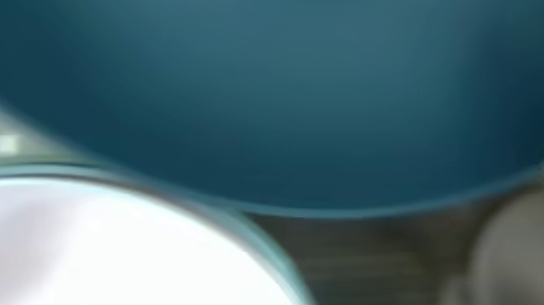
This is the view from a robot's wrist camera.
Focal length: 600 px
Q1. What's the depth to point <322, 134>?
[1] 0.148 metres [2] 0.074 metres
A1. [1]

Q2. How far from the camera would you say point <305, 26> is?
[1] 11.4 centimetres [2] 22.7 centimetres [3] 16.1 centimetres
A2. [3]

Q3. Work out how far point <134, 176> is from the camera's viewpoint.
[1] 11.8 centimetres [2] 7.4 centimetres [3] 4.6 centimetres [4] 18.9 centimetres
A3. [1]

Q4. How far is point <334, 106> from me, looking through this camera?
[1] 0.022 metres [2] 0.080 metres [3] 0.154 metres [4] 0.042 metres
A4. [3]

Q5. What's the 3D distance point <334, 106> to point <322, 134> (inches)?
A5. 0.4 inches

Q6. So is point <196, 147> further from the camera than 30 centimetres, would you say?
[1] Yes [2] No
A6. [2]

